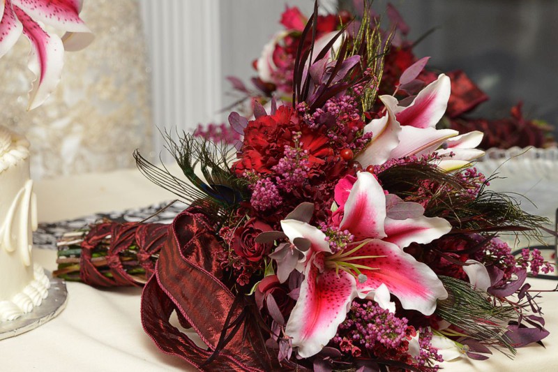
how far away is the red carnation at (265, 142) from the feather eye at (194, 163)
Report lengths in cm. Use a full sentence.
Answer: The red carnation at (265, 142) lies at a distance from the feather eye at (194, 163) of about 9.5 cm.
Checking: how far is the stargazer lily at (360, 260) from my camera right now in cm? Use a full sentence.
Answer: The range from the camera to the stargazer lily at (360, 260) is 89.7 cm.
Can you tell how far the feather eye at (194, 163) is from the camera in cm? Use a full sentence.
Answer: The distance from the camera to the feather eye at (194, 163) is 95.2 cm.
